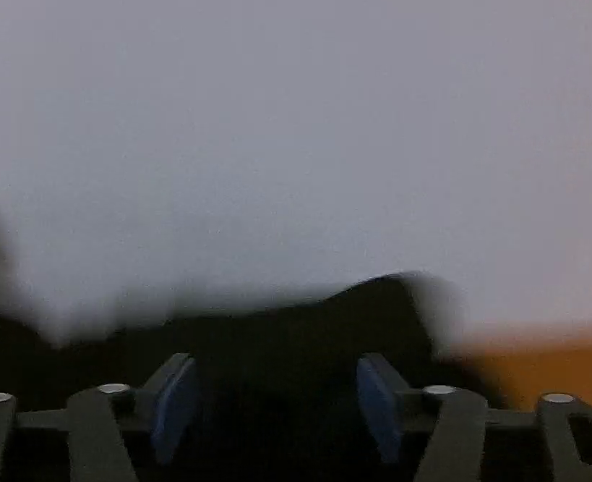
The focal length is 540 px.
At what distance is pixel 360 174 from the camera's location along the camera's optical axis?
0.27 meters

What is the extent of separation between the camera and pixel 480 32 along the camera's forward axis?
0.24m

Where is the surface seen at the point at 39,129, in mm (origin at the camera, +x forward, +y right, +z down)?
(232, -121, -53)

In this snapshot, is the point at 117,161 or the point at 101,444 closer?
the point at 101,444

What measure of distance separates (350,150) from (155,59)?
0.338 ft

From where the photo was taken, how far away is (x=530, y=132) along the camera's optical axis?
0.897ft

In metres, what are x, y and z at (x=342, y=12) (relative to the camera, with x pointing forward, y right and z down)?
(0.226, 0.021, -0.101)

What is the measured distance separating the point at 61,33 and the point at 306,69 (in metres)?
0.11

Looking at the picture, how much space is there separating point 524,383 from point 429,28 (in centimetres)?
24.5

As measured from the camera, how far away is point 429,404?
96mm

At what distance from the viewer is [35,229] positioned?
0.852 ft

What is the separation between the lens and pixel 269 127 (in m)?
0.25

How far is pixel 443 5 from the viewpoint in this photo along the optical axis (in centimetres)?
22.9

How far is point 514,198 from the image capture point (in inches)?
11.63

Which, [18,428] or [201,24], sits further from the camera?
[201,24]

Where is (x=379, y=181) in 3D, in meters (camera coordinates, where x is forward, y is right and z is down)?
(0.277, 0.043, -0.031)

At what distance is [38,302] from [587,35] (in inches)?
13.36

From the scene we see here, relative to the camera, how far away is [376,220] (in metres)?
0.29

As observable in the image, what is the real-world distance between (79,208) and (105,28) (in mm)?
92

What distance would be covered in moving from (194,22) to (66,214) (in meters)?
0.12
